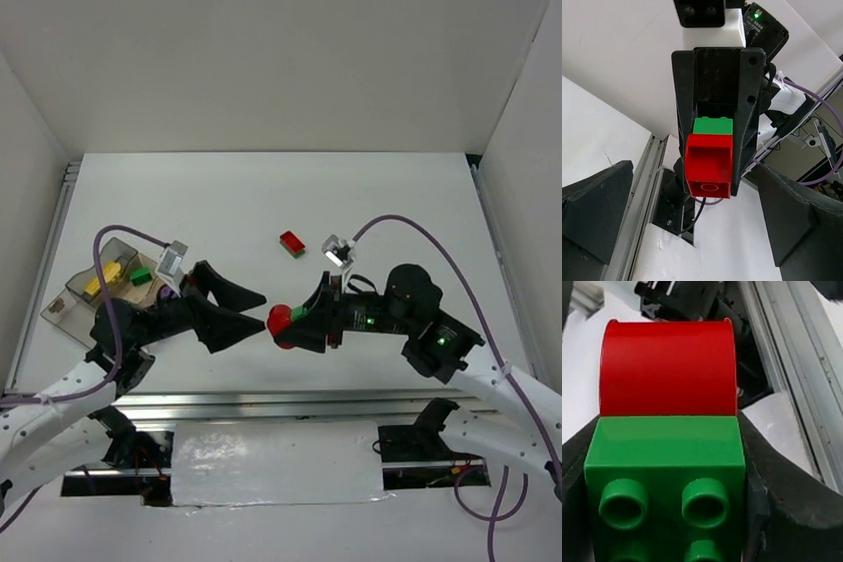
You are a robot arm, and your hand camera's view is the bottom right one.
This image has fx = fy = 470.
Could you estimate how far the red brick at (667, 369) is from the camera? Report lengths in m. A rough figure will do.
Maybe 0.11 meters.
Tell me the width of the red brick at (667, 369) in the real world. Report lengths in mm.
roughly 31 millimeters
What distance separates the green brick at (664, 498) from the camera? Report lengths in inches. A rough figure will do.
I'd estimate 4 inches.
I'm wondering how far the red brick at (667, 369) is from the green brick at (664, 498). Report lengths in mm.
About 30 millimeters apart.
